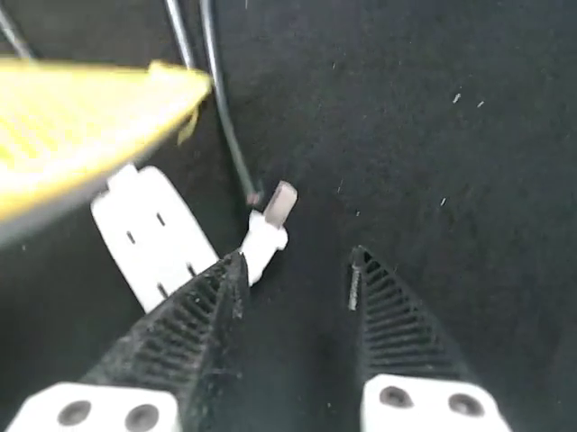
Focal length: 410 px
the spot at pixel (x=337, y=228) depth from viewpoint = 17 centimeters
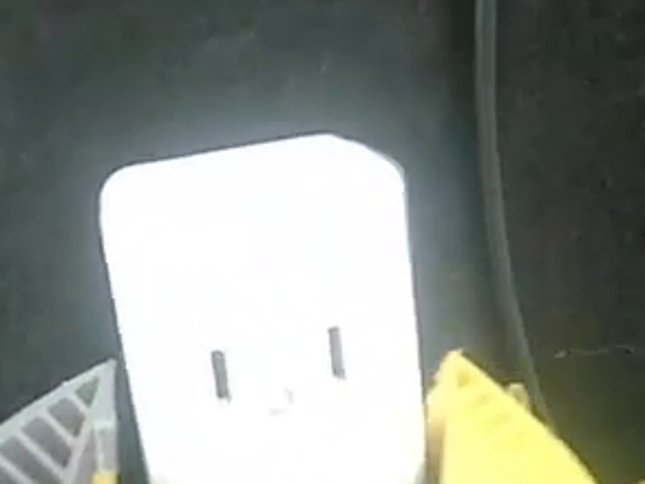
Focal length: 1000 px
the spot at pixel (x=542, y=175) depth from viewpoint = 13 centimeters
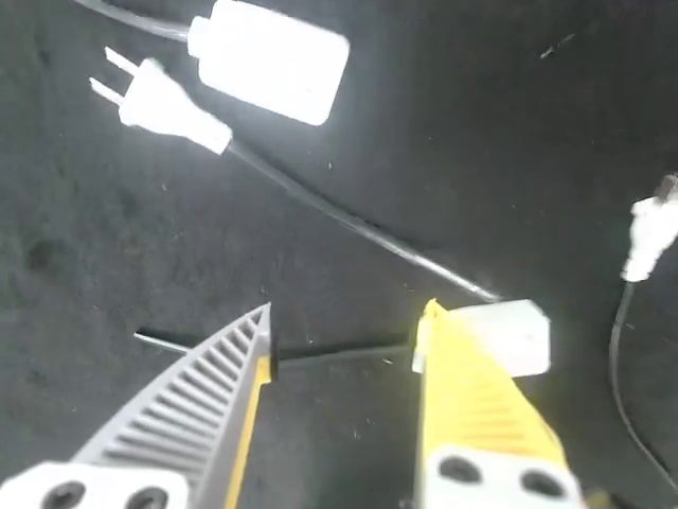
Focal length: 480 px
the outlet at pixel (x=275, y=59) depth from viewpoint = 16 centimeters
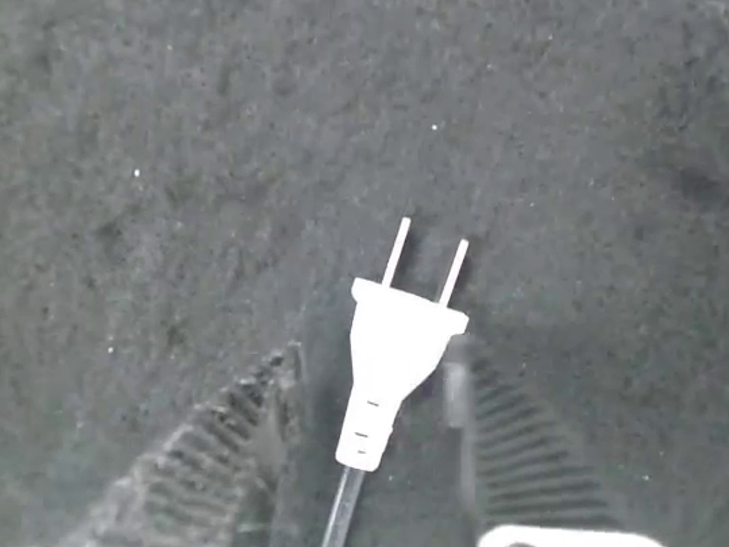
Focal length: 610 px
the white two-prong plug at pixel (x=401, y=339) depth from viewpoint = 13 centimeters
